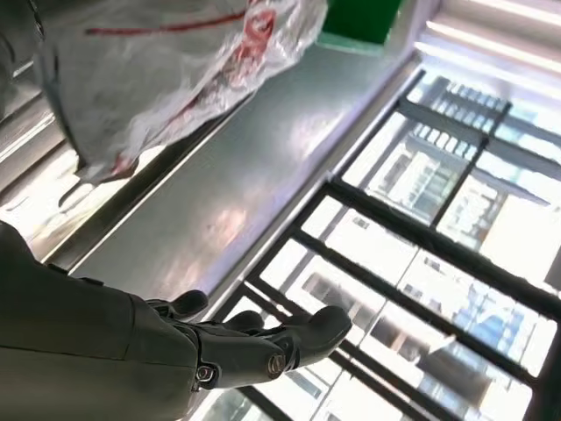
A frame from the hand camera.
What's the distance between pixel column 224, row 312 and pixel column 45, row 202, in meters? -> Roughly 1.713 meters in a straight line.
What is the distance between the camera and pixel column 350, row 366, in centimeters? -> 175.6 centimeters.
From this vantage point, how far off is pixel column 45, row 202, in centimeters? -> That's 26.0 centimeters.
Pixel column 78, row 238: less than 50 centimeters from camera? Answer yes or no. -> Yes
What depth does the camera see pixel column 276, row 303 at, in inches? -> It's about 74.4 inches away.
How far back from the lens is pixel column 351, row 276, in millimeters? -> 1915 millimeters or so.
